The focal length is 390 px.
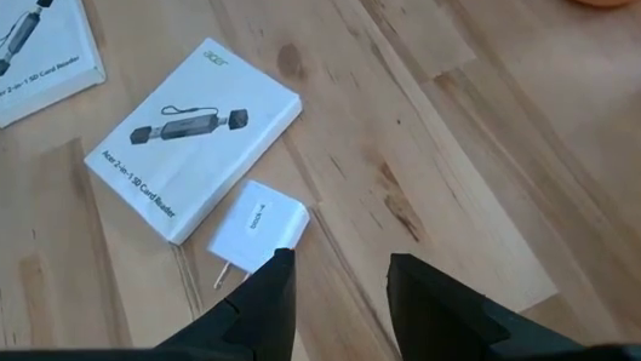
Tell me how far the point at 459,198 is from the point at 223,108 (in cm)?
15.2

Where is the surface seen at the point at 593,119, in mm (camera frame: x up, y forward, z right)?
(36, 237, 161)

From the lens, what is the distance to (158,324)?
8.51 inches

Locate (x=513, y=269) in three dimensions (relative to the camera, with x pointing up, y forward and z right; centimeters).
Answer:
(-4.7, 20.9, 10.2)

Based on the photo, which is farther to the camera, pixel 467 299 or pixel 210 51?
pixel 210 51

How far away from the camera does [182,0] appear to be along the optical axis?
12.10 inches

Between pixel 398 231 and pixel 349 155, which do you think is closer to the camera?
pixel 398 231

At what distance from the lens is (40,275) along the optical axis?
23.4 cm

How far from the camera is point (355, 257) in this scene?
220 millimetres

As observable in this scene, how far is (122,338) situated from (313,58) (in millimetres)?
211

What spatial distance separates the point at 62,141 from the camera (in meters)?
0.269

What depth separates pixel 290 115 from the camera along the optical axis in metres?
0.249

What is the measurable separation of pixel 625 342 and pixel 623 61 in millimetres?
168

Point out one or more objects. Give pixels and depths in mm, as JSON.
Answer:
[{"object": "small white block", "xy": [259, 224], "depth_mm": 205}]

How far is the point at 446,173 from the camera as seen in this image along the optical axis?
23.3cm

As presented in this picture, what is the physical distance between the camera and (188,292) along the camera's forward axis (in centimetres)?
22.1

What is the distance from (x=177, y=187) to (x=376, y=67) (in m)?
0.149

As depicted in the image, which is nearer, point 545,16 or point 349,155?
point 349,155
